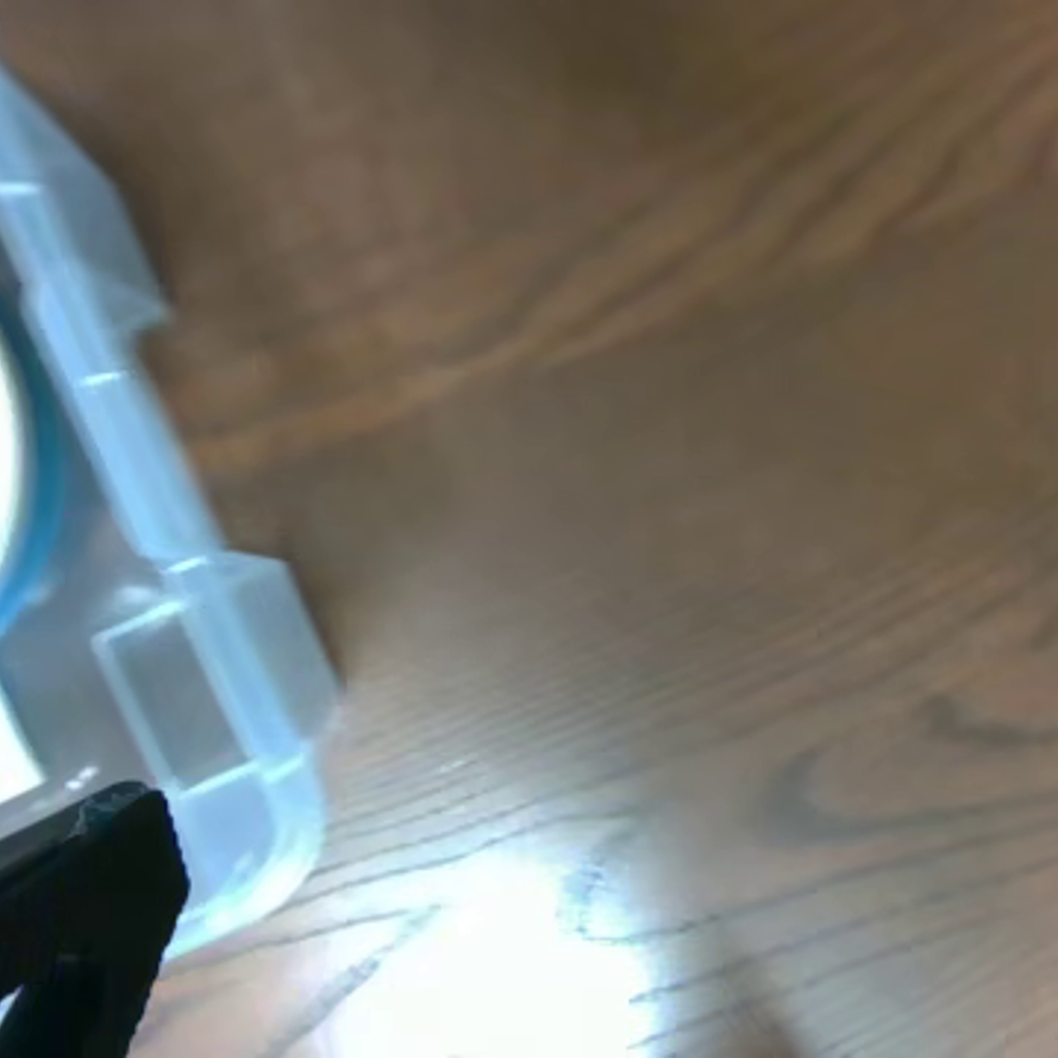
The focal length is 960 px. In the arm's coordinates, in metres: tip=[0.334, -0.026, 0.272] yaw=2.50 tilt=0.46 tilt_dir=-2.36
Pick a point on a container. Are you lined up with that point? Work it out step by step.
Container: at (154, 677)
Spot straight below the gripper: (569, 631)
Gap right in the picture ≈ -0.156 m
Gap up in the picture ≈ -0.018 m
Picture right, in the arm's axes = (cos(yaw), sin(yaw)) = (cos(2.50), sin(2.50)) = (-0.801, 0.598)
Picture up, in the arm's axes = (-sin(yaw), cos(yaw)) = (-0.598, -0.801)
Move = gap right × picture right + gap up × picture up = -0.156 × (-0.801, 0.598) + (-0.018) × (-0.598, -0.801) = (0.136, -0.079) m
Target = tip + move = (0.334, -0.026) + (0.136, -0.079) = (0.470, -0.105) m
Length of the move = √(0.136² + (-0.079)²) = 0.157 m
Lined up (within 0.02 m)? 0.157 ≥ 0.02, so no
